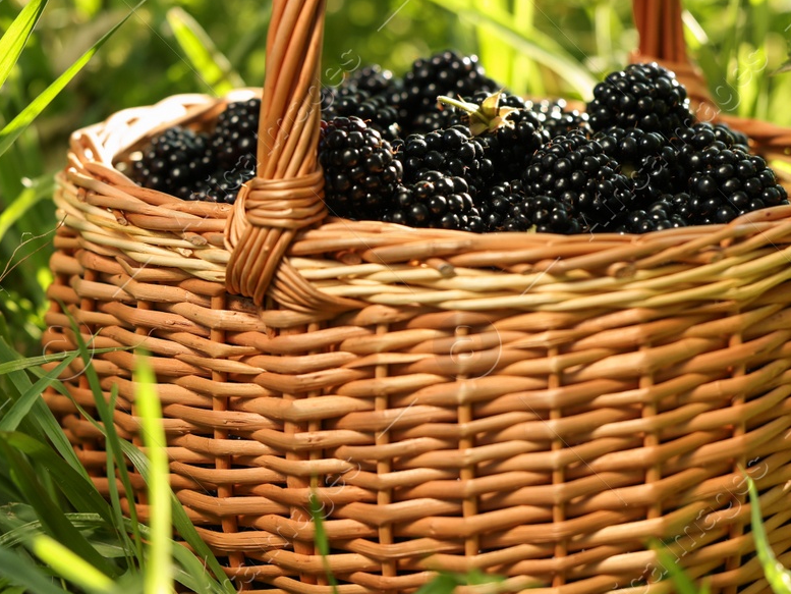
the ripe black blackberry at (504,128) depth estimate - 41.0 centimetres.
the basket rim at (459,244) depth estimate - 33.1 centimetres.
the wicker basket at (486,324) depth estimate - 33.1 centimetres.
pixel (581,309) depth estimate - 32.7 centimetres.
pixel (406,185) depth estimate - 37.5 centimetres.
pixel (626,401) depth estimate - 33.0 centimetres.
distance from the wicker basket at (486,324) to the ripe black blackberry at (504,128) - 9.1 centimetres.
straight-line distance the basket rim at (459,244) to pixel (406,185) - 4.6 centimetres.
